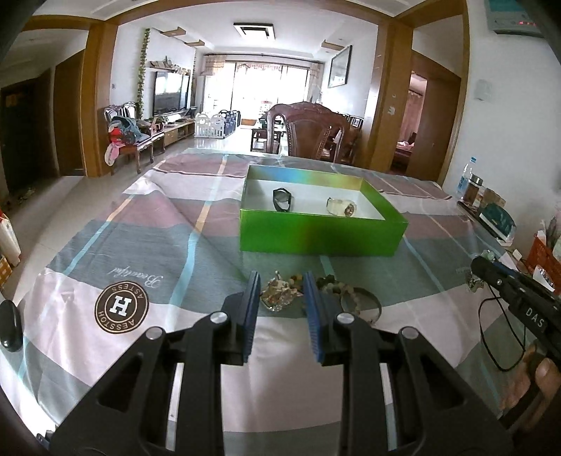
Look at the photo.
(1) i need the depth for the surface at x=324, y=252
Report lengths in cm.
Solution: 33.6
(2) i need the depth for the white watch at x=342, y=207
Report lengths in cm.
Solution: 42.8
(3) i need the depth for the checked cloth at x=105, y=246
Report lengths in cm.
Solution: 27.0
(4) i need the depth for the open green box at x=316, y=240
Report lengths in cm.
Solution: 32.0
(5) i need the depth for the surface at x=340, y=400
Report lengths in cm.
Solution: 14.9
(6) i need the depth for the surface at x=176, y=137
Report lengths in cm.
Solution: 373.1
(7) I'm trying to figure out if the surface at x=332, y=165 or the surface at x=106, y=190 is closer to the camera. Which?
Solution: surface at x=332, y=165
